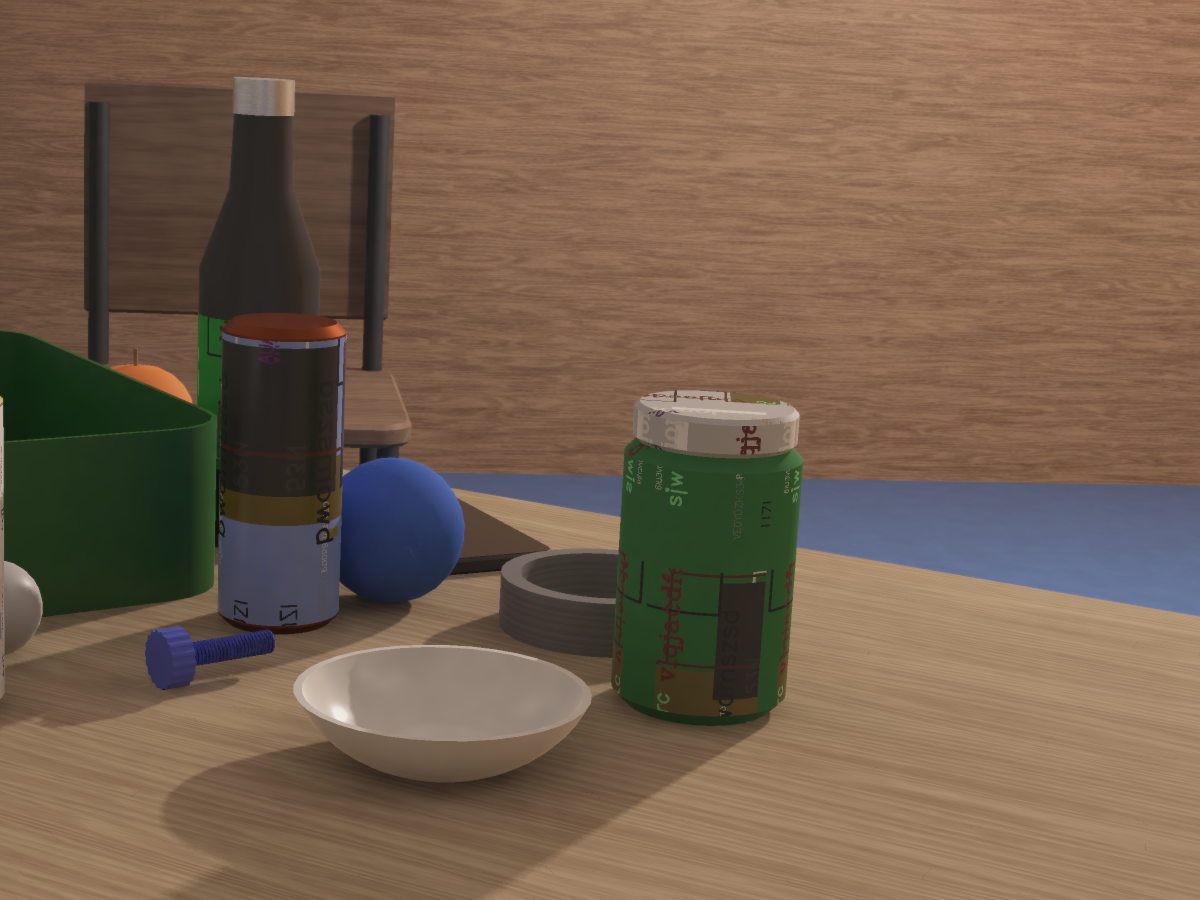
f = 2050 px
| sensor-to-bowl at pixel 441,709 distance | 78 centimeters |
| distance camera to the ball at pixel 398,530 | 91 centimeters |
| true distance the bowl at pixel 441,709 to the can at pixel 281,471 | 14 centimeters |
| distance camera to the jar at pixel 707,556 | 78 centimeters |
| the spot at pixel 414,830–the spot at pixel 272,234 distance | 40 centimeters |
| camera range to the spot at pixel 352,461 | 435 centimeters |
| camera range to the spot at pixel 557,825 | 69 centimeters |
